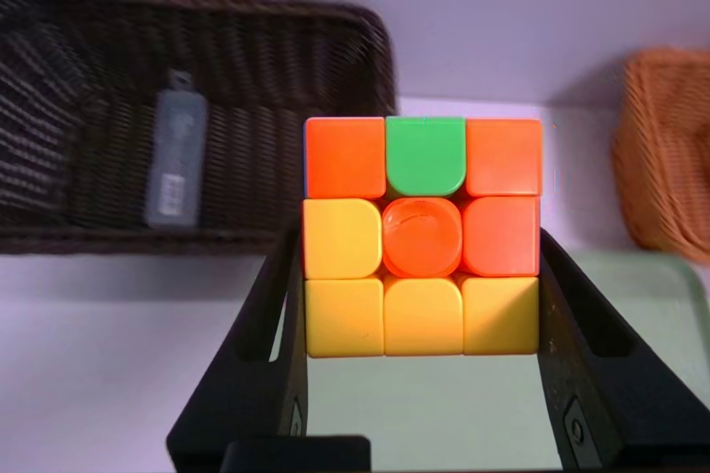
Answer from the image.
The multicoloured puzzle cube at x=425, y=183 appears at a camera distance of 112 mm.
The real-world width of the multicoloured puzzle cube at x=425, y=183 is close to 62 mm.
